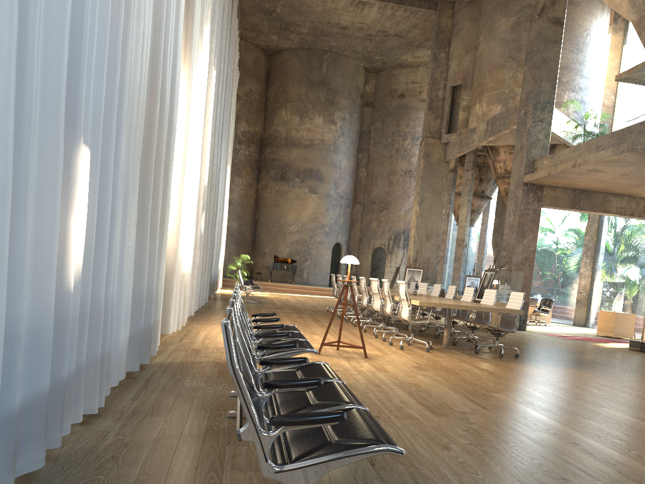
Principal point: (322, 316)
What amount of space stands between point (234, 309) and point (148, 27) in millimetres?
2464

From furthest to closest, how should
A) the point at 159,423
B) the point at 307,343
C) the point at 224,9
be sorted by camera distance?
1. the point at 224,9
2. the point at 307,343
3. the point at 159,423

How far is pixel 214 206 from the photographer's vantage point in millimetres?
12808

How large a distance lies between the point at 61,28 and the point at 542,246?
1554 inches

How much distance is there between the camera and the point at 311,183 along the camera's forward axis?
2689 cm

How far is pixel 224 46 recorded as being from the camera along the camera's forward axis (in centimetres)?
1218

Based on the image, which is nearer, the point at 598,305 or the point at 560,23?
the point at 560,23

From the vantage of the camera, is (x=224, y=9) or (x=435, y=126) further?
(x=435, y=126)

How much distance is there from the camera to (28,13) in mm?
1912

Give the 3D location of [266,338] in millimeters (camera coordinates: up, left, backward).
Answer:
(-166, 435, -4323)

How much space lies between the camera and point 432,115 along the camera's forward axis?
21.0 metres

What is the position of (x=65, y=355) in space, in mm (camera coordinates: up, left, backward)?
(-182, 1200, -2588)

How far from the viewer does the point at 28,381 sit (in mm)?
2253

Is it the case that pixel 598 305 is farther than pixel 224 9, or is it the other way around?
pixel 598 305

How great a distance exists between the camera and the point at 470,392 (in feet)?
17.9

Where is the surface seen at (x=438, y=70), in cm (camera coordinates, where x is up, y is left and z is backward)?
(927, -436, -2087)

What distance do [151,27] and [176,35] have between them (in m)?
1.01

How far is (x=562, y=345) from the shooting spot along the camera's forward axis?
1152cm

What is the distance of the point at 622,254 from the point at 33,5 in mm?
39331

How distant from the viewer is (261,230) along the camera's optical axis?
27914mm

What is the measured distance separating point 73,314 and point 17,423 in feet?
2.57

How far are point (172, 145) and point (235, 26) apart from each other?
12.2 metres

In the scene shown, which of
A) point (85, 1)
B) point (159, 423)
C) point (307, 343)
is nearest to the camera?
point (85, 1)
